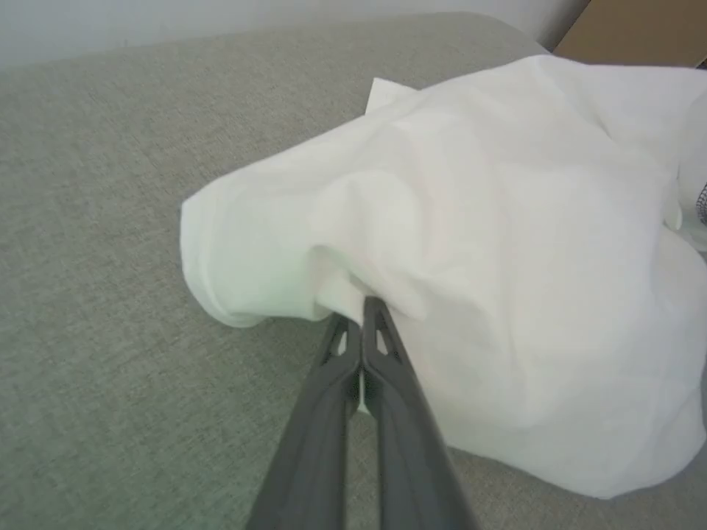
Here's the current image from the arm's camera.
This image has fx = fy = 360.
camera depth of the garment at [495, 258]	110 mm.
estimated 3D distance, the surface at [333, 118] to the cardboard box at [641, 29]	733 mm.
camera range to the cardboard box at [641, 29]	597 mm.
